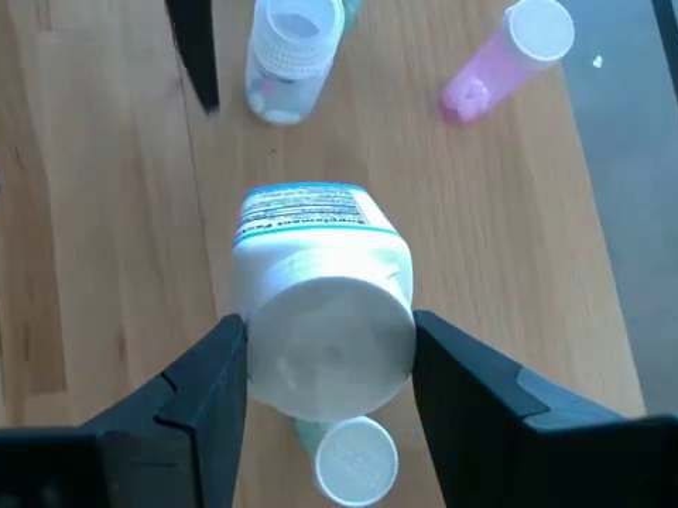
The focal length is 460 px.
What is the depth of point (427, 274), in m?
0.21
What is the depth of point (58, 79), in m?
0.34
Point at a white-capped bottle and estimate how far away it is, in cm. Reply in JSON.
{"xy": [297, 26], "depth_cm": 15.9}
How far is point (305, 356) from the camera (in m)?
0.10
